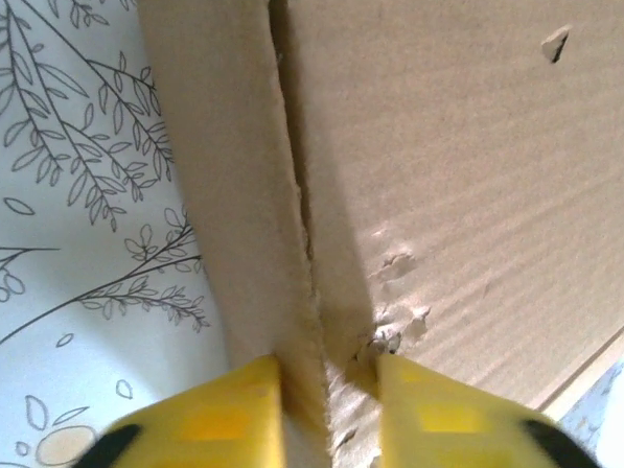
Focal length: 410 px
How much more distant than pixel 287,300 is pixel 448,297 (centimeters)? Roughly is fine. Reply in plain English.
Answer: 2 cm behind.
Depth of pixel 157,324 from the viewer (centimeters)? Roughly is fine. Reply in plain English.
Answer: About 11 cm from the camera.
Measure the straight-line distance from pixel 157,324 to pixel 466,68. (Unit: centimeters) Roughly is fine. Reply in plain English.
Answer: approx 10 cm
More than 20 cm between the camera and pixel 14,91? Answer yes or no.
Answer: No
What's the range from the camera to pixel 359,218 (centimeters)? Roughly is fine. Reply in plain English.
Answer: About 9 cm.
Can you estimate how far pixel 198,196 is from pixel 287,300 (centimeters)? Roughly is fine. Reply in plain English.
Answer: My estimate is 4 cm.
